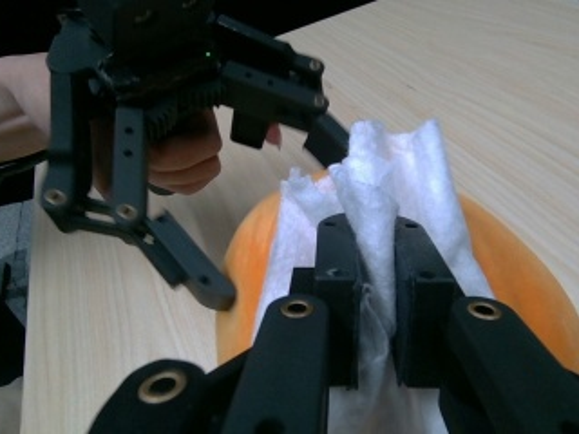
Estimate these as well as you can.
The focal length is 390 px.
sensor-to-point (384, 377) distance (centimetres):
8.0
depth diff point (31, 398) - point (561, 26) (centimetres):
-16.3
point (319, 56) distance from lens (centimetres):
44.4
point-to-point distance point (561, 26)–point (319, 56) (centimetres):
25.9
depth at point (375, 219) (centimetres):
9.3
